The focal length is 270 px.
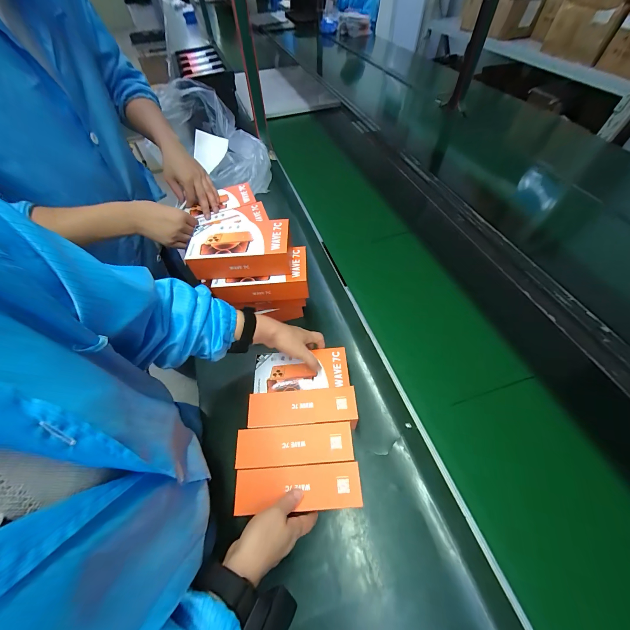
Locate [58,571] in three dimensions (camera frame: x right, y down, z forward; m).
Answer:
(-0.137, 0.137, 0.143)

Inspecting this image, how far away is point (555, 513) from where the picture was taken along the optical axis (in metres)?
0.547

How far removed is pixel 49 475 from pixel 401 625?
18.63 inches

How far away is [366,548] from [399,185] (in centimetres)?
116.2

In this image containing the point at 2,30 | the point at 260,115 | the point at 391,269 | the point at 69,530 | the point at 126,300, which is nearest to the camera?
the point at 69,530

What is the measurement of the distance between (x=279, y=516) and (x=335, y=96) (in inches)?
78.56

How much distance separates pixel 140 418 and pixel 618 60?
2.649 metres

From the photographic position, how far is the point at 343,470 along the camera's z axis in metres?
0.393

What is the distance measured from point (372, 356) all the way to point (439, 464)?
0.225 m

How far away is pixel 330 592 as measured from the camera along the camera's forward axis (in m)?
0.388

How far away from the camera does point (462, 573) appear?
387 millimetres

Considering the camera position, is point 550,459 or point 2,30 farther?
point 550,459

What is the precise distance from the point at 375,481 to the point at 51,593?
0.430 m

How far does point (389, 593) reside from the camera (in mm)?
385

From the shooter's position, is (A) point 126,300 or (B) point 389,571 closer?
(A) point 126,300

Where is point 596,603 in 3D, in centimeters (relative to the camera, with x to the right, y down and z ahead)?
(48.8, 50.0, 46.3)

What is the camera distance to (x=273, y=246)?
0.469 meters

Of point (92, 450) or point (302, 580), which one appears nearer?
point (92, 450)

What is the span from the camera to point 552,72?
179.1 cm

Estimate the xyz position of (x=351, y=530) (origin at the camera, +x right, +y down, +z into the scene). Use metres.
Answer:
(0.059, 0.345, 0.428)

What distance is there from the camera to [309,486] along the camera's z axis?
38.5cm

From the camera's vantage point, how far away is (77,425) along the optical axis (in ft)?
0.540

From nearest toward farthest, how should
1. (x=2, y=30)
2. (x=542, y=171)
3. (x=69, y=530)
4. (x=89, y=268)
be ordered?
(x=69, y=530), (x=89, y=268), (x=2, y=30), (x=542, y=171)
